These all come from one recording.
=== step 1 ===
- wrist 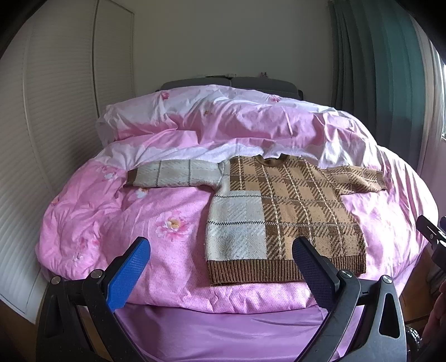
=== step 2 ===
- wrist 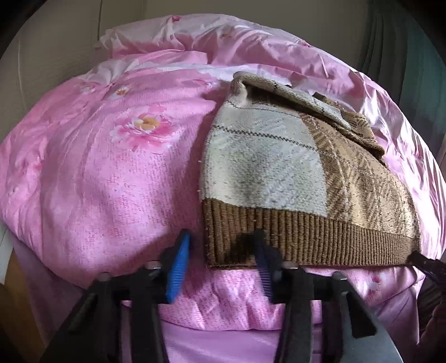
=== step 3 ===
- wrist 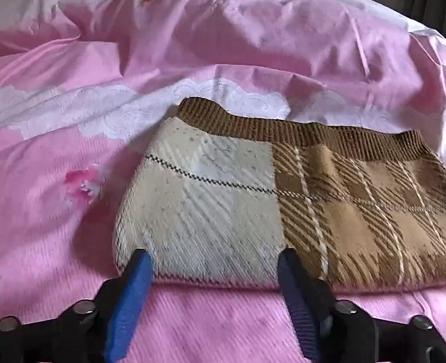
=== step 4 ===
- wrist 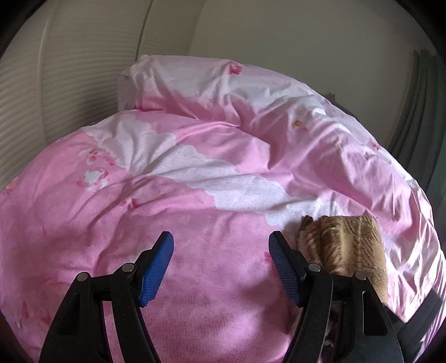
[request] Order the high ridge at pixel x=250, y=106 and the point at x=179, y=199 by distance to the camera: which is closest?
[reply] The point at x=179, y=199, it seems.
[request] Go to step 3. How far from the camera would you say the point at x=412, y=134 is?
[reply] It's about 34 cm away.
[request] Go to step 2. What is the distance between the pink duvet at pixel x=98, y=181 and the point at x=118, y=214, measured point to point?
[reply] roughly 4 cm
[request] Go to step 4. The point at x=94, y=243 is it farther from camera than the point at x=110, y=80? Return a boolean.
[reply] False
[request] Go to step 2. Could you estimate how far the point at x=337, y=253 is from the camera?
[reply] I'd estimate 12 cm.
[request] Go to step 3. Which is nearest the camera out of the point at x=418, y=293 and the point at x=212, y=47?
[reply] The point at x=418, y=293 is closer to the camera.
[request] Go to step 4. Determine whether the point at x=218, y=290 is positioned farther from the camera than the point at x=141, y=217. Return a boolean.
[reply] False
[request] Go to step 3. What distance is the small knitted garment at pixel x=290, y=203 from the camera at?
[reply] I'd say 23 cm.
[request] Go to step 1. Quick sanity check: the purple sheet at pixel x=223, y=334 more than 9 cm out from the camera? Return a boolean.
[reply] True
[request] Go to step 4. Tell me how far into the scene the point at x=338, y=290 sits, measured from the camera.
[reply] Its depth is about 6 cm.
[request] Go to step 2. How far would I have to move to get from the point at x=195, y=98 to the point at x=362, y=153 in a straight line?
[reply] 29 cm or so.
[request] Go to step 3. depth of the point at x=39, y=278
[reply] 17 cm.
